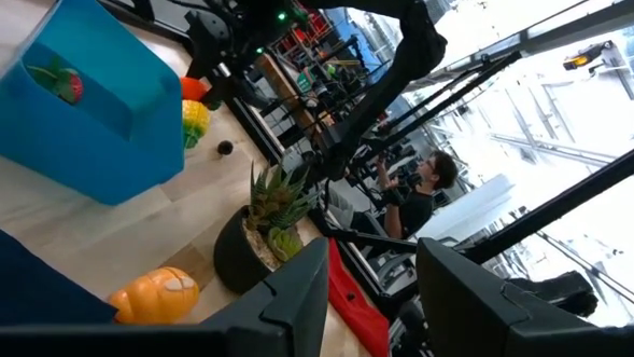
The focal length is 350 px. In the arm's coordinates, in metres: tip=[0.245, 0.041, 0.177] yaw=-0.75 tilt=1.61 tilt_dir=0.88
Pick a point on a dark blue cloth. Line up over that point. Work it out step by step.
Dark blue cloth: at (44, 299)
Going straight down, the gripper lands: below the image
Error right in the image ≈ -0.055 m
Error up in the image ≈ 0.078 m
Image right, in the arm's axes = (cos(yaw), sin(yaw)) = (cos(-0.75), sin(-0.75)) = (0.732, -0.682)
Image up, in the arm's axes = (-sin(yaw), cos(yaw)) = (0.682, 0.732)
Move = error right · image right + error up · image up = -0.055 · (0.732, -0.682) + 0.078 · (0.682, 0.732) = (0.013, 0.095) m
Target = tip + move = (0.245, 0.041) + (0.013, 0.095) = (0.258, 0.136) m
Distance to move = √(0.013² + 0.095²) = 0.096 m
Lined up already (within 0.02 m)? 0.096 ≥ 0.02, so no
